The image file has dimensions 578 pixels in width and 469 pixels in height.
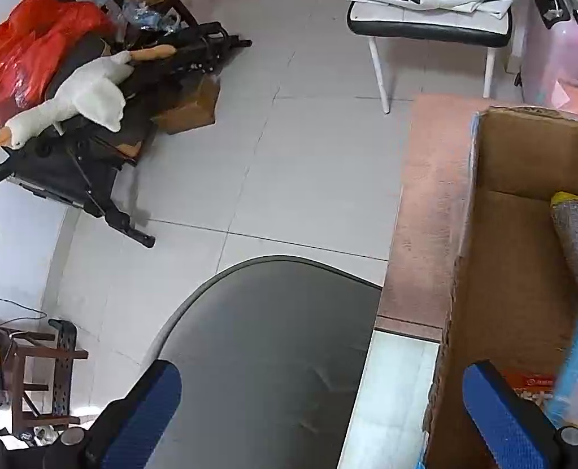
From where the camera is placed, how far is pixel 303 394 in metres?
0.267

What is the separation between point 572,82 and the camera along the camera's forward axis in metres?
0.562

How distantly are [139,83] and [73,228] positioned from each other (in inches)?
35.79

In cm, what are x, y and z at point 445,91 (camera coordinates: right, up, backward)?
(54.0, 52.1, -106.6)

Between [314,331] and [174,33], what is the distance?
160.0 centimetres

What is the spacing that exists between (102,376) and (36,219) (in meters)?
0.897

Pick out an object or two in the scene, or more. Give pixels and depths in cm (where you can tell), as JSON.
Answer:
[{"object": "grey round chair seat", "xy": [255, 386], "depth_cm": 22.5}, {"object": "pink-topped table", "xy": [430, 194], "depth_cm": 27.0}, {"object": "pink suitcase", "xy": [572, 41], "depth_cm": 49.2}, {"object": "red bag", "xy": [23, 52]}, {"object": "goose plush", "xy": [81, 97], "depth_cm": 95.7}]

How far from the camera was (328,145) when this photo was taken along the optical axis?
116.8 centimetres

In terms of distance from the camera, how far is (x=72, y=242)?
1639mm

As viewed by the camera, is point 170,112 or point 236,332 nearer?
point 236,332

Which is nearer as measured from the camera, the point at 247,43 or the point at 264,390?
the point at 264,390

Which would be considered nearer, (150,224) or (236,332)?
(236,332)

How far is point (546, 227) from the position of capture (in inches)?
8.48

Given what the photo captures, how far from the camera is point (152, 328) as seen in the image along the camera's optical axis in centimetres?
124.3

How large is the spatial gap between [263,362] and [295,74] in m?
1.351

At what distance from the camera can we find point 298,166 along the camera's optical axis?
3.897 ft

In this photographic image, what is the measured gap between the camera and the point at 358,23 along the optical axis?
0.769m

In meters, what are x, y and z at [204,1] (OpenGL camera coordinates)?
(-0.622, 1.629, -1.970)
